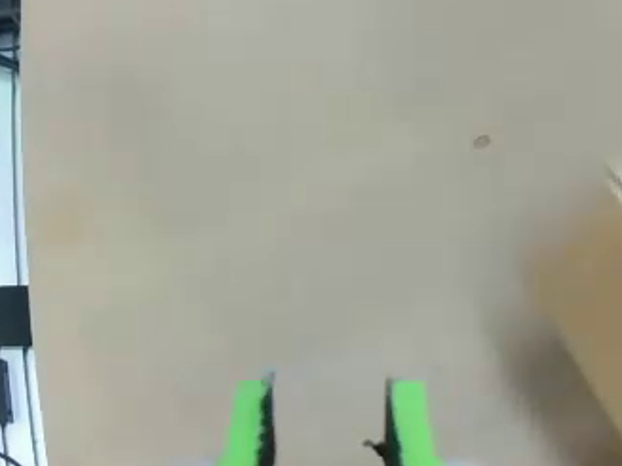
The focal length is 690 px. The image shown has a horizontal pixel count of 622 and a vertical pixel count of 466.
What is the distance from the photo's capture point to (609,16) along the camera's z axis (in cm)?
55.7

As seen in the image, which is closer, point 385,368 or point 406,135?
point 385,368

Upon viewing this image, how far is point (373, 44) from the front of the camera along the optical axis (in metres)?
0.542

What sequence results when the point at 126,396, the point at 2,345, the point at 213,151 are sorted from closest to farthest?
the point at 126,396
the point at 213,151
the point at 2,345

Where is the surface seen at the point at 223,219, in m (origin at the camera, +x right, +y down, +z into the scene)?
(-0.063, -0.010, 0.485)

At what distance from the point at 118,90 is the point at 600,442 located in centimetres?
45.2

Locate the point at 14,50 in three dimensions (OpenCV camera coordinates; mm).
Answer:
(-339, -209, 708)

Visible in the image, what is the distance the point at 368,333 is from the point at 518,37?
0.941 feet

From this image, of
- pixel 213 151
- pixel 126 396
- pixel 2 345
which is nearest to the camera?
pixel 126 396

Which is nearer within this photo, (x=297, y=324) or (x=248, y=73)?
(x=297, y=324)

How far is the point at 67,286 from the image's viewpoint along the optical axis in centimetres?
46.8

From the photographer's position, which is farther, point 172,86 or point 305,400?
point 172,86

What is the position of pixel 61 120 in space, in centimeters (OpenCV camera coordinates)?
(-20.0, -9.0, 51.7)

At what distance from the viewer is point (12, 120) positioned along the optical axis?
27.13 inches

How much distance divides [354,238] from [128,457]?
0.218 metres

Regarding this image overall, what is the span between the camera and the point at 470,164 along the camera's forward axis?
50.1 centimetres

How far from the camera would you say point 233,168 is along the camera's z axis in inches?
19.68

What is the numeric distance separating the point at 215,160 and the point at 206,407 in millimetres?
182

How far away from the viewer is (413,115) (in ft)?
1.695

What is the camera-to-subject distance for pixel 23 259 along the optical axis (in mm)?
632

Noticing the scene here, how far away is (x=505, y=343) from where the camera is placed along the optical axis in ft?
1.488

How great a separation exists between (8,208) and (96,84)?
0.208 m

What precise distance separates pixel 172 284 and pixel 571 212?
29.9 cm
